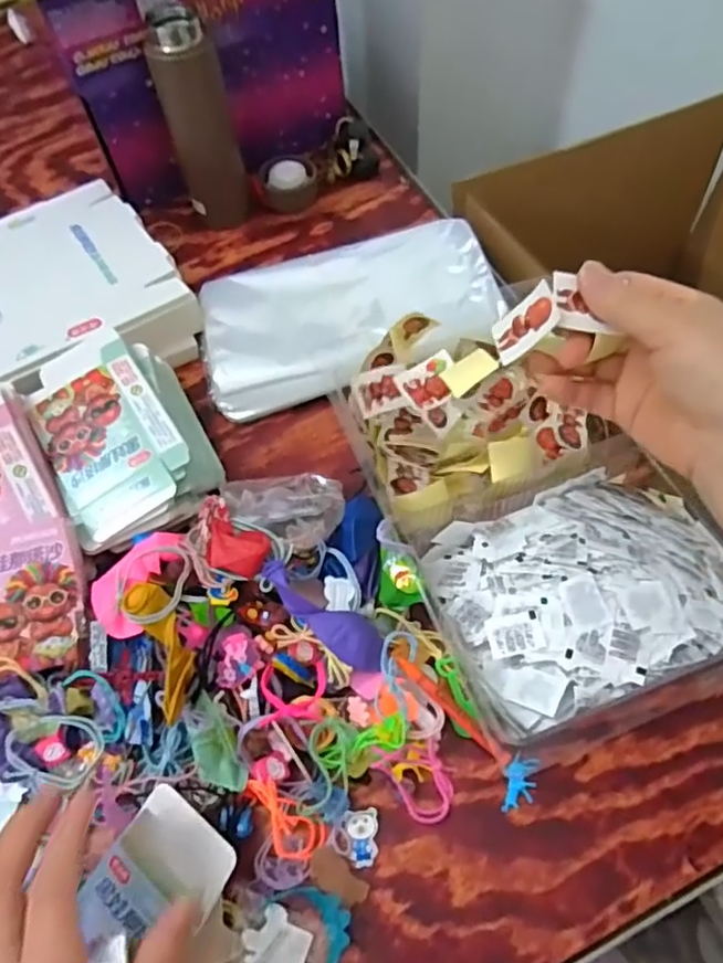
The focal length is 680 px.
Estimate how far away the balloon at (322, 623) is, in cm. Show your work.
Endpoints: (266, 564), (381, 667)
Actual size ~ 9.6 cm
Size in the image = sqrt((381 - 266)**2 + (667 - 564)**2) = 154 px
Distance from the camera = focal length * actual size / size in the image = 680 * 9.6 / 154 = 42.4 cm
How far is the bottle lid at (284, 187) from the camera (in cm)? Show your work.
Endpoints: (257, 182), (318, 182)
Actual size ~ 6.1 cm
Size in the image = 318 - 257 = 61 px
Distance from the camera = focal length * actual size / size in the image = 680 * 6.1 / 61 = 68.0 cm
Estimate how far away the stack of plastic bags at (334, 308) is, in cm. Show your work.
Endpoints: (205, 359), (490, 264)
Actual size ~ 25.6 cm
Size in the image = sqrt((490 - 205)**2 + (359 - 264)**2) = 300 px
Distance from the camera = focal length * actual size / size in the image = 680 * 25.6 / 300 = 58.0 cm
